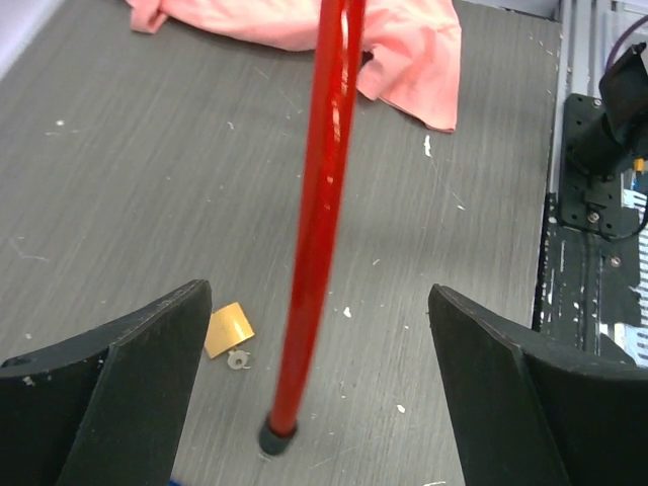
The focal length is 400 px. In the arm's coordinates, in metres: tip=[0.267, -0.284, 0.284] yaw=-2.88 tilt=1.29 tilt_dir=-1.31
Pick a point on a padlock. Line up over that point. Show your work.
Padlock: pixel (228, 328)
Going straight down, the gripper lands at: (316, 369)
Error right in the image ≈ -0.087 m
Error up in the image ≈ 0.036 m
Image right, in the arm's axes = (cos(yaw), sin(yaw)) = (cos(-2.88), sin(-2.88)) = (-0.966, -0.259)
Image up, in the arm's axes = (-sin(yaw), cos(yaw)) = (0.259, -0.966)
Move = error right · image right + error up · image up = -0.087 · (-0.966, -0.259) + 0.036 · (0.259, -0.966) = (0.093, -0.012) m
New position = tip + move = (0.267, -0.284) + (0.093, -0.012) = (0.360, -0.296) m
Distance to move = √(0.093² + (-0.012)²) = 0.094 m
Lined up to begin with (within 0.02 m)? 0.094 ≥ 0.02, so no
